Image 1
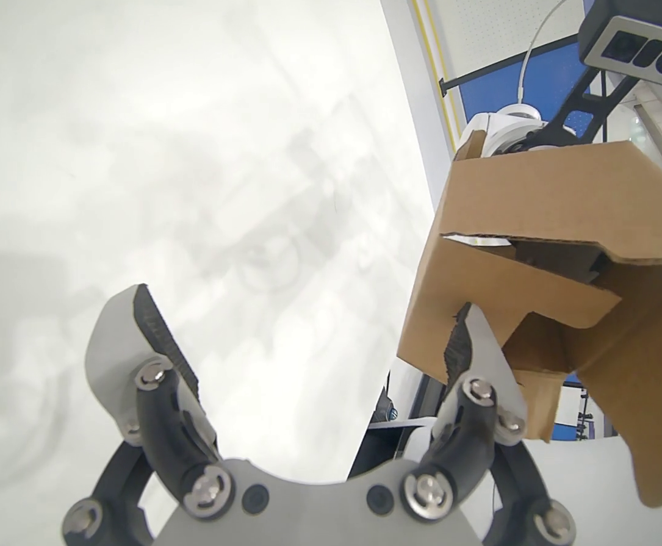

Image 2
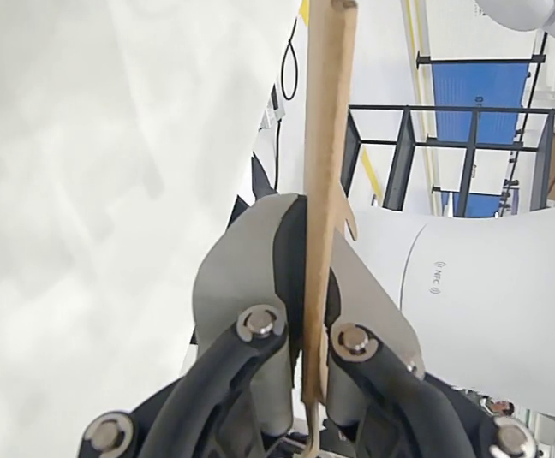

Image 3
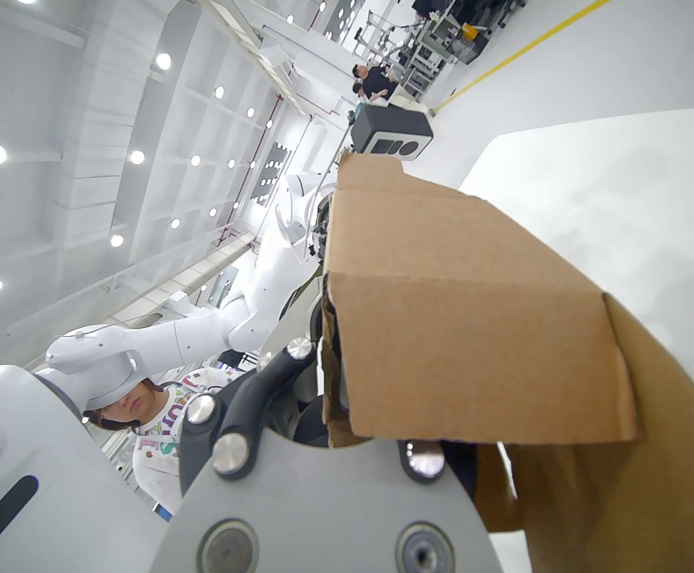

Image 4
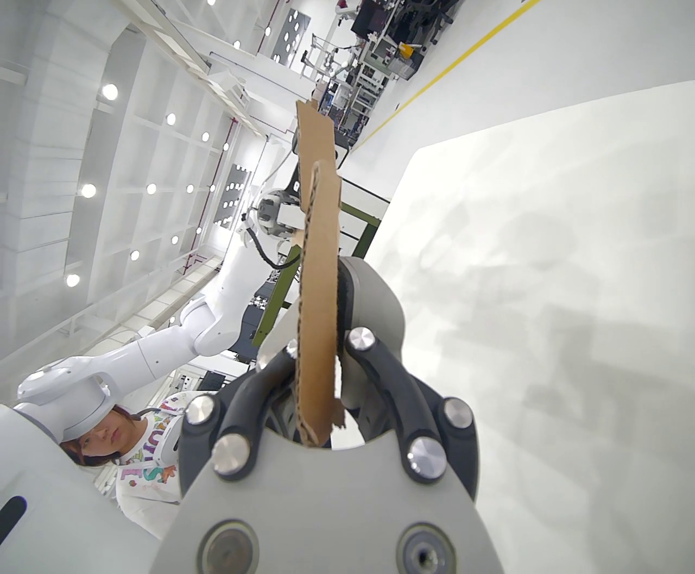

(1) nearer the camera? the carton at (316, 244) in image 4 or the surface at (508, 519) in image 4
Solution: the carton at (316, 244) in image 4
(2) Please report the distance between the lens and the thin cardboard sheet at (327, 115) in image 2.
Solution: 3.0 inches
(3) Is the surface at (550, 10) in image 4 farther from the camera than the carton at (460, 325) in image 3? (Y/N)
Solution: Y
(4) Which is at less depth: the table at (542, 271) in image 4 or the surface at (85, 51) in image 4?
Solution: the table at (542, 271) in image 4
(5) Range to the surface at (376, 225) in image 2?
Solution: 21.0 inches
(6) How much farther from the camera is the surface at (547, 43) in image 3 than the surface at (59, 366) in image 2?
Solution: 39.6 inches
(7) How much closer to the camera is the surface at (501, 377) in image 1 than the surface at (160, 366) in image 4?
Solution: 15.5 inches
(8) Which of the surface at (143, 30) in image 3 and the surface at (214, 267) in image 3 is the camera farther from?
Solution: the surface at (214, 267) in image 3
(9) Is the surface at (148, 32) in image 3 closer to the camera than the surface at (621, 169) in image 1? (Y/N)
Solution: N
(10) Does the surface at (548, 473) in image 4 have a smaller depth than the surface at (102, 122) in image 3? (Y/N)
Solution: Y
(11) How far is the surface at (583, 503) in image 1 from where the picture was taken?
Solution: 13.2 inches
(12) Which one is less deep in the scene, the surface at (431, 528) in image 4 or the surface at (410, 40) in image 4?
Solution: the surface at (431, 528) in image 4
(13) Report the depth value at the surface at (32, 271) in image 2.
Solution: 9.3 inches
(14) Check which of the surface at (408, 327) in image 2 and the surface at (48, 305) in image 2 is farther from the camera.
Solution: the surface at (48, 305) in image 2
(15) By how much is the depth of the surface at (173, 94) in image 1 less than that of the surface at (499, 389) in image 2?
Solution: 8.0 inches
